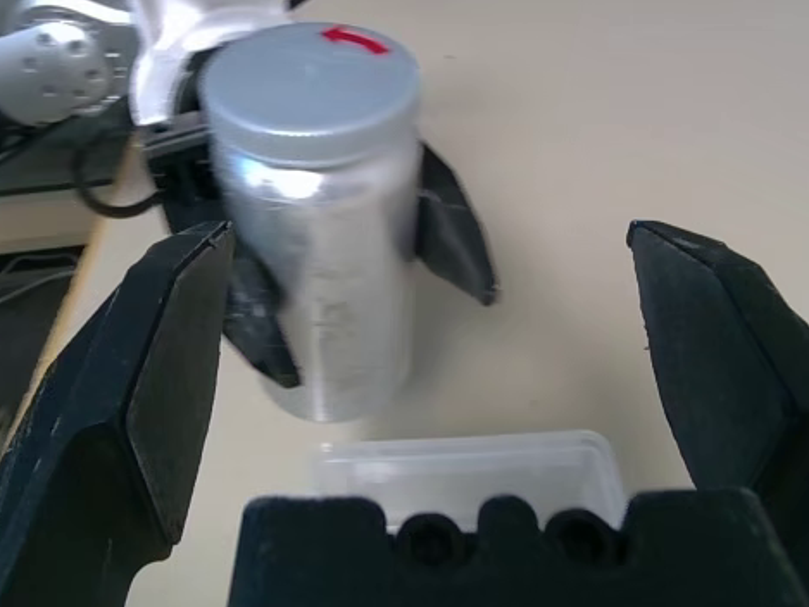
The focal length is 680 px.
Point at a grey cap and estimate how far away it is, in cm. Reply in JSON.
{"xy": [302, 93], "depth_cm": 15.0}
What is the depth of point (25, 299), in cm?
132.9
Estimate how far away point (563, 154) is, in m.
0.415
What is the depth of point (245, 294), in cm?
16.6
